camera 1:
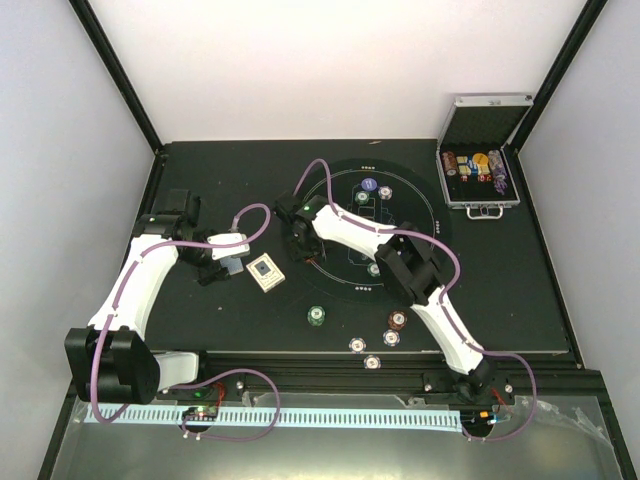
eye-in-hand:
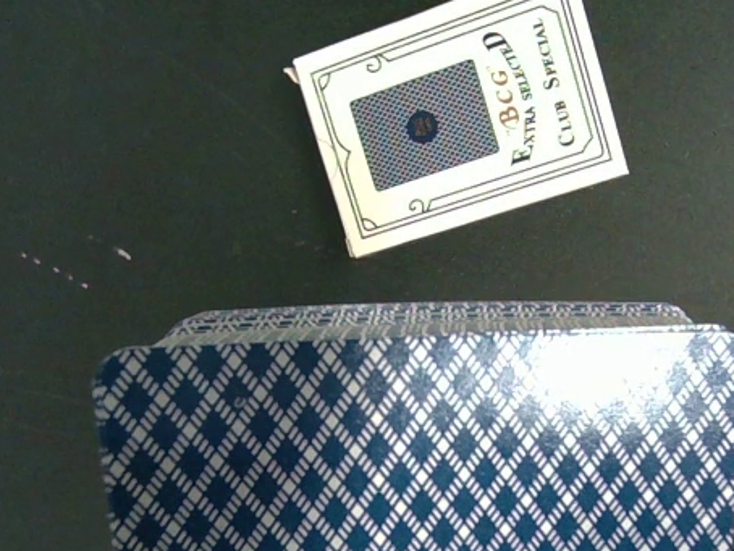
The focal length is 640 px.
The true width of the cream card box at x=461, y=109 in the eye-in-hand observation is 9 cm.
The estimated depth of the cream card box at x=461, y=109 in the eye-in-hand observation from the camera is 19 cm.
